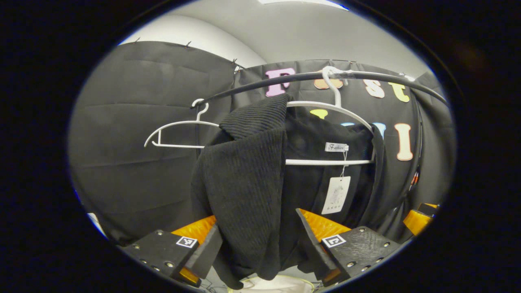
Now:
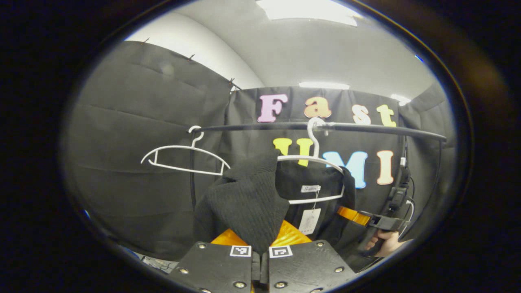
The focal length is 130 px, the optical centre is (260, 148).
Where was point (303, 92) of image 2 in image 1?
[310, 65]
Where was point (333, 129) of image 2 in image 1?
[352, 77]
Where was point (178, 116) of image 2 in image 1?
[182, 98]
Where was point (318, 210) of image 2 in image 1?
[347, 178]
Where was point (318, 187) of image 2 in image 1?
[346, 146]
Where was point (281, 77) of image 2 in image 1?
[285, 55]
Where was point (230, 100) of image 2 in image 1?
[235, 79]
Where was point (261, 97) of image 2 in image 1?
[267, 72]
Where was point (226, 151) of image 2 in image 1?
hidden
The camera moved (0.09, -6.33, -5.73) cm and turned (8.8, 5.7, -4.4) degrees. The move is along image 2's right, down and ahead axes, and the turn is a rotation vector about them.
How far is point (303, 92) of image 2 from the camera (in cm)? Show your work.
Match in image 1: (310, 65)
Lens distortion: too large to triangulate
Depth by eye ≈ 112.7 cm
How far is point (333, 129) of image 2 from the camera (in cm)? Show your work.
Match in image 1: (352, 77)
Lens distortion: too large to triangulate
Depth by eye ≈ 25.6 cm
